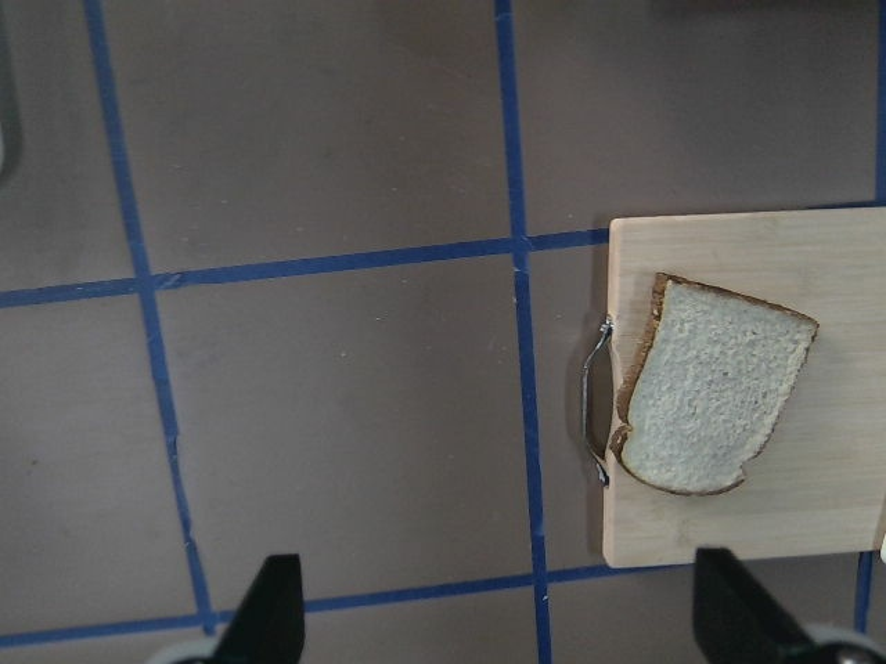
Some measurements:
Operator: Across, is the bread bigger than 0.07 metres? True or false?
Robot: true
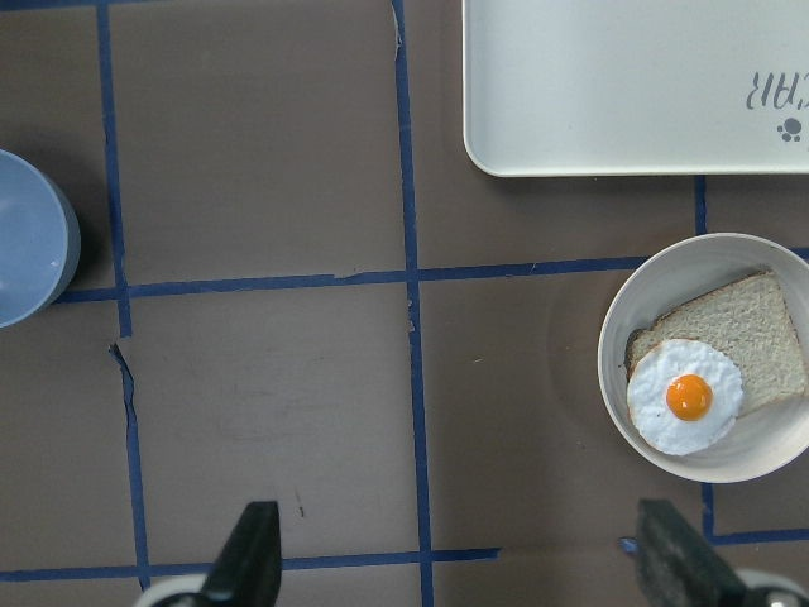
Operator: Across, is the fried egg bigger than 0.07 metres? True or false?
Robot: true
